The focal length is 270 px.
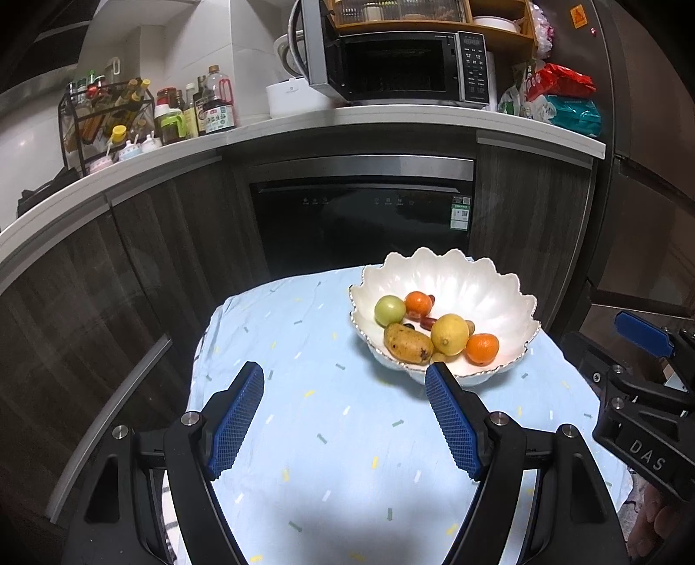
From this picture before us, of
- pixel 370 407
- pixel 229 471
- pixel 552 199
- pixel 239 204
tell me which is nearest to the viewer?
pixel 229 471

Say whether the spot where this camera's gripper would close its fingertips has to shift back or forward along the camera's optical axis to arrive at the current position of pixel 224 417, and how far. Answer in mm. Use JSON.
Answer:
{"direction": "back", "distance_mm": 57}

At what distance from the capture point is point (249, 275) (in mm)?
816

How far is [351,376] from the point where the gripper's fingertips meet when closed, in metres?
0.228

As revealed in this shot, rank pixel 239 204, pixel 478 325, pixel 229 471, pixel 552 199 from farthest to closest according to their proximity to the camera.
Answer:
pixel 239 204, pixel 552 199, pixel 478 325, pixel 229 471

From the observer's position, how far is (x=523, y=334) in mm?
306

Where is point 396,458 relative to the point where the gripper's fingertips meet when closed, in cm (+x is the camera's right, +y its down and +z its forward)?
(5.7, 14.0, 11.6)

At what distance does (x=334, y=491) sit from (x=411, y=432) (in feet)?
0.359

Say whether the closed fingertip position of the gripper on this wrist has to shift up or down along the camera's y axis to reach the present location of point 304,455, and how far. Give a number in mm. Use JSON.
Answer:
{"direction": "down", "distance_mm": 141}

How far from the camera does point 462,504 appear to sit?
0.187m

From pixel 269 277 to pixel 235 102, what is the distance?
0.593 m

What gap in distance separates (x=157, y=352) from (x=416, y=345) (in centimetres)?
54.6

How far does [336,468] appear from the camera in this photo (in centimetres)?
24.3

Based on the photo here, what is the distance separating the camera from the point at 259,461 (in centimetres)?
24.8

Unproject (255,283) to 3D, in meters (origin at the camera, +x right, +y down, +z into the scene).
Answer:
(-0.292, -0.043, 0.847)

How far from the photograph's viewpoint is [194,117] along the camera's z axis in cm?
63.4

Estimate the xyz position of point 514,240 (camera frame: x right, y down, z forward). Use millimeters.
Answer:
(419, -136, 549)

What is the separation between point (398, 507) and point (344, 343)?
0.807 ft

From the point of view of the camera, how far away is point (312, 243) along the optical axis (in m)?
0.735

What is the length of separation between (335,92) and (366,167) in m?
0.192

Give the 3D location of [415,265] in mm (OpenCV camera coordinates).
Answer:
(129, -54, 466)

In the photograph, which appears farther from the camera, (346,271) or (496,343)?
(346,271)

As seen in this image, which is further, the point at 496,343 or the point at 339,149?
the point at 339,149

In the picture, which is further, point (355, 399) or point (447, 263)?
point (447, 263)

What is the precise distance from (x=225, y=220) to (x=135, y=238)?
0.293m

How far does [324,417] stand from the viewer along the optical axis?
0.298 m

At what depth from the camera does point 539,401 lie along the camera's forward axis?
0.261 meters
